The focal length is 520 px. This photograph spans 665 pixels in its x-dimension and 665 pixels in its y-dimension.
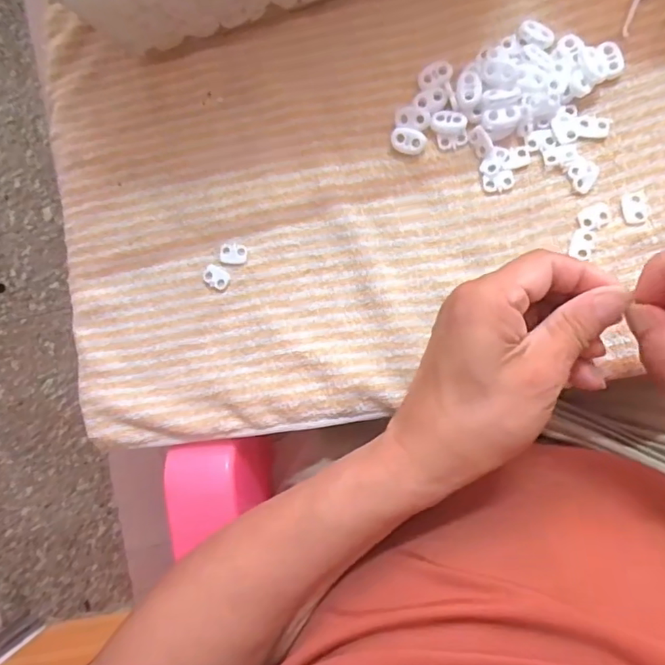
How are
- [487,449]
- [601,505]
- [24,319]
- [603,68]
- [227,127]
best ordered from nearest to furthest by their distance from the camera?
[487,449] < [601,505] < [603,68] < [227,127] < [24,319]

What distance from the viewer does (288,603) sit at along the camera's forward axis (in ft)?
0.92

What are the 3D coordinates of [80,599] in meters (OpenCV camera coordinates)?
(-0.435, 0.460, 0.895)

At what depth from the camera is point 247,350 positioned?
1.117 feet

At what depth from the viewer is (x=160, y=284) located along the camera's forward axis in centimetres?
35.1

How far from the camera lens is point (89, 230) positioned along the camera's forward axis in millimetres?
362

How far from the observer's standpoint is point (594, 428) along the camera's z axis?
0.38 meters

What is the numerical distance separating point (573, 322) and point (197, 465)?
9.58 inches

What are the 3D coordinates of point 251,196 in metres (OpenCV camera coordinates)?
(-0.054, -0.092, 0.346)

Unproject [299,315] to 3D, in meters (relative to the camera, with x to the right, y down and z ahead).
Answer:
(-0.021, -0.011, 0.338)

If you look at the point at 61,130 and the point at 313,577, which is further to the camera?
the point at 61,130

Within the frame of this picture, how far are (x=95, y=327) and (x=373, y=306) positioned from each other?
0.633 ft

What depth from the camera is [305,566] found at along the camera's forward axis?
27.1 cm

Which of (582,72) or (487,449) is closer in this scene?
(487,449)

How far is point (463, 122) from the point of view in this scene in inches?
12.74

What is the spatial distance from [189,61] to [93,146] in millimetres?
92

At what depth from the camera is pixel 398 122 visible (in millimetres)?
330

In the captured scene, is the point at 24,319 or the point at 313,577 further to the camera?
the point at 24,319

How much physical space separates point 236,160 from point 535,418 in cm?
24.9

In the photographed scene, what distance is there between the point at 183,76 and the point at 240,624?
35.4 cm

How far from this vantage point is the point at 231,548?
279 mm

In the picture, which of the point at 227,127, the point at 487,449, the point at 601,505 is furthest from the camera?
the point at 227,127

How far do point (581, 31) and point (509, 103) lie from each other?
6.7 centimetres
